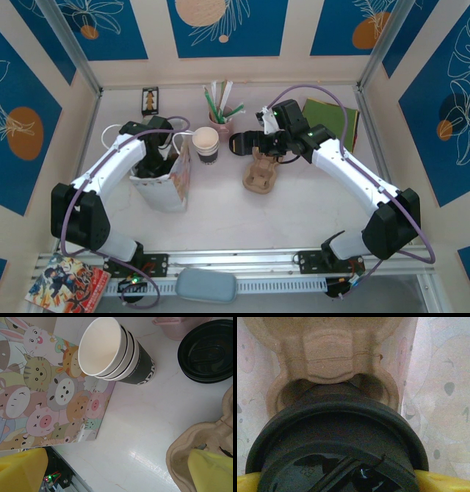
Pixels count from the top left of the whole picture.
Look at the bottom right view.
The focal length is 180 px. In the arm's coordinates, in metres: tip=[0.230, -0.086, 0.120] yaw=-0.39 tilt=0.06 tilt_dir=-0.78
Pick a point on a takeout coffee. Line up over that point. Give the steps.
Takeout coffee: at (337, 470)
Going straight down, the gripper lands at: (333, 477)
Gap right in the image ≈ 0.001 m
Gap up in the image ≈ 0.018 m
Image right, in the arm's axes = (cos(yaw), sin(yaw)) = (cos(-0.39), sin(-0.39)) = (0.925, -0.380)
Image up, in the arm's axes = (-sin(yaw), cos(yaw)) = (0.380, 0.925)
Move = gap right · image right + gap up · image up = 0.001 · (0.925, -0.380) + 0.018 · (0.380, 0.925) = (0.008, 0.016) m
Goal = tip + move = (0.230, -0.086) + (0.008, 0.016) = (0.238, -0.070) m
Length of the move = √(0.008² + 0.016²) = 0.018 m
Lined up before moving (within 0.02 m)? 0.018 < 0.02, so yes
